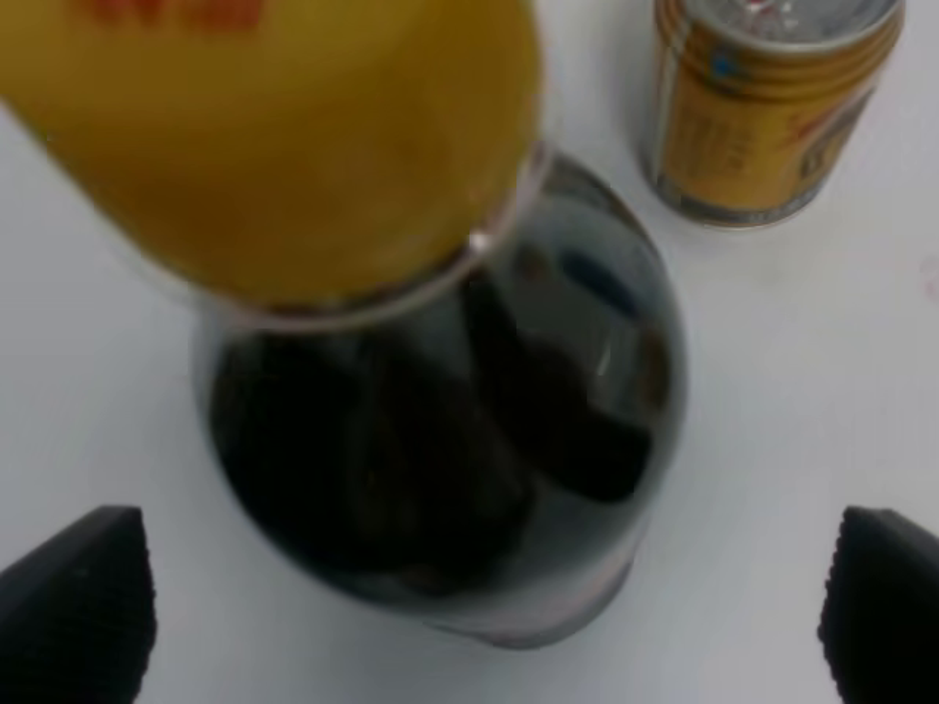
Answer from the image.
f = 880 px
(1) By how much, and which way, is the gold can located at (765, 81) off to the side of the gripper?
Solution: Right 7.0 cm.
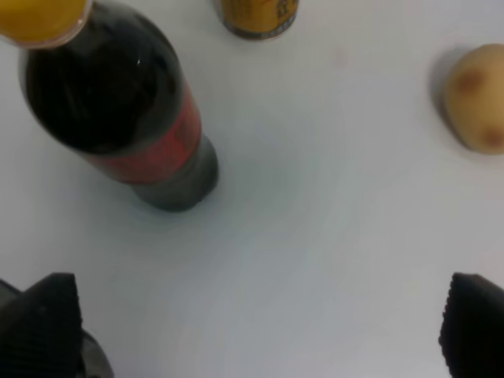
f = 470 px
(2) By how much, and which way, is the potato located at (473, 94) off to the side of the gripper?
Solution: Right 14.5 cm.
